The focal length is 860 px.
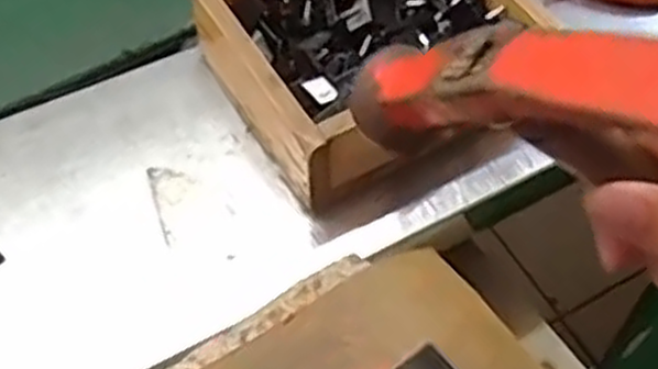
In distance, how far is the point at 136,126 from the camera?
0.546 metres

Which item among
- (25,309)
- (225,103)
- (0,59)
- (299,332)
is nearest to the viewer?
(299,332)

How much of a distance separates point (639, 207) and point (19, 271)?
0.357 metres

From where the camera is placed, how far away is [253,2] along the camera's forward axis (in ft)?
1.762

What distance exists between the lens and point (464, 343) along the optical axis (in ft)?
1.419

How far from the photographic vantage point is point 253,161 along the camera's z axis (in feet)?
1.731

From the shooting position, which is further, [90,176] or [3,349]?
[90,176]

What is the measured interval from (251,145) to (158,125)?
0.061 metres

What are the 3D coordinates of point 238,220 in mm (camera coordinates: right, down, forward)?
(-52, 20, 507)

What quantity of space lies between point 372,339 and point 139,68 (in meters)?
0.259

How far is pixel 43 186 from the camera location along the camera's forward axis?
520 mm

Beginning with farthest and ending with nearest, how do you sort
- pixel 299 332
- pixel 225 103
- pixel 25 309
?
pixel 225 103
pixel 25 309
pixel 299 332

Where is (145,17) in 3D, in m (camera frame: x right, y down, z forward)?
(-0.137, -0.126, 0.645)

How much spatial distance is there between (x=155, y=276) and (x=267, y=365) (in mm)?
105

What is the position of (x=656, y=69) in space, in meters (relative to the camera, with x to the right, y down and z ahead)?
(0.074, -0.026, 0.191)

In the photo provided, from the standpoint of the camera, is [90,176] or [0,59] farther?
[0,59]

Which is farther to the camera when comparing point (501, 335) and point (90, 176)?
point (90, 176)

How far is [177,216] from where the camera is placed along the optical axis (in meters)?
0.508

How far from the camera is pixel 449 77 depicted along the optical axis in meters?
0.242

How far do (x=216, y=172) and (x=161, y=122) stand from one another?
0.179 ft

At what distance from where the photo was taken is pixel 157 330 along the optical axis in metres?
0.475

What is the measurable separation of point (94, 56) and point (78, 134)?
0.093 m

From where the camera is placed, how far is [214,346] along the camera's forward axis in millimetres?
428
